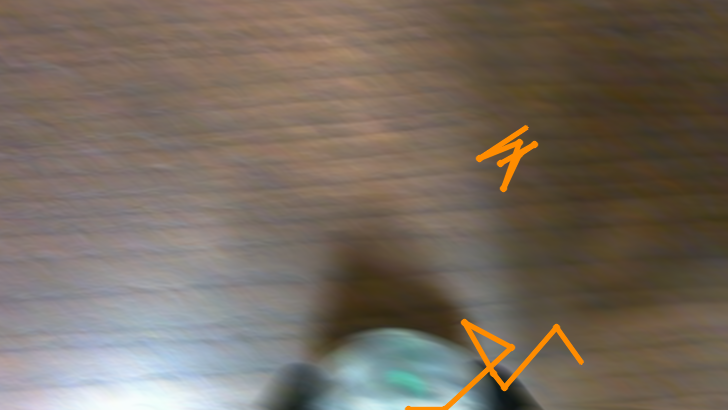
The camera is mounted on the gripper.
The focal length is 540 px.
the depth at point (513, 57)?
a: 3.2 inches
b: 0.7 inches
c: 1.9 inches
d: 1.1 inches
a
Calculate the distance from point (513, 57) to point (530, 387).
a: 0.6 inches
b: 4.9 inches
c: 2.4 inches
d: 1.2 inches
c
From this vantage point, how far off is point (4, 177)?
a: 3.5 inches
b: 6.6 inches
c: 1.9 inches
a
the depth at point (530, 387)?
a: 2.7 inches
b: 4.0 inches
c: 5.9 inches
b
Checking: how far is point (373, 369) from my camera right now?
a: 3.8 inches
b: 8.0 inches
a
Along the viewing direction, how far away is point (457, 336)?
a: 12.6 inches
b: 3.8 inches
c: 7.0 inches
b
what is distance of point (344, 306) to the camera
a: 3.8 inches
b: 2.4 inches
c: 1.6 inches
a
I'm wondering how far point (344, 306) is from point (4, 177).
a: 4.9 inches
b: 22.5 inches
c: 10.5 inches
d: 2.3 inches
d
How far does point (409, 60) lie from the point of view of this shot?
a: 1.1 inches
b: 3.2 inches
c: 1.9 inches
b
